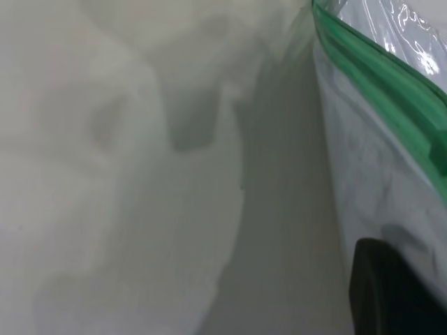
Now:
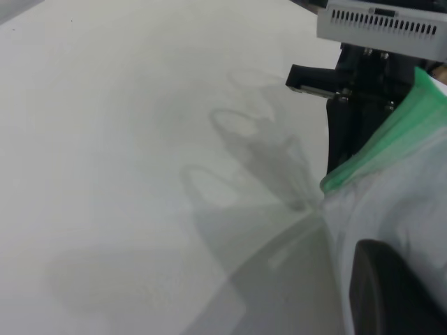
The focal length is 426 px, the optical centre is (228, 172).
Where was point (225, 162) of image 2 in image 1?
out of view
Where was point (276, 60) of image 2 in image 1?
out of view
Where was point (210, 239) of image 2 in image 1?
[119, 114]
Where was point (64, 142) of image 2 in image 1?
out of view
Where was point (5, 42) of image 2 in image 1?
out of view
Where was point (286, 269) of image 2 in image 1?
[233, 142]
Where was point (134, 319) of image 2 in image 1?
[1, 255]
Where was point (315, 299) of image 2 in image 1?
[274, 177]
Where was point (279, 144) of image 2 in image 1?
out of view
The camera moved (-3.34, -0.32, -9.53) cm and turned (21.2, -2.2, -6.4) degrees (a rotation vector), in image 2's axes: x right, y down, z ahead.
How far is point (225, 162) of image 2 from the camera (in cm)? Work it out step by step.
Same point in image 1: out of view, so can't triangulate
Estimated depth: about 37.2 cm
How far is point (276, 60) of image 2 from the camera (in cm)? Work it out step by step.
Same point in image 1: out of view, so can't triangulate
Estimated depth: about 55.9 cm
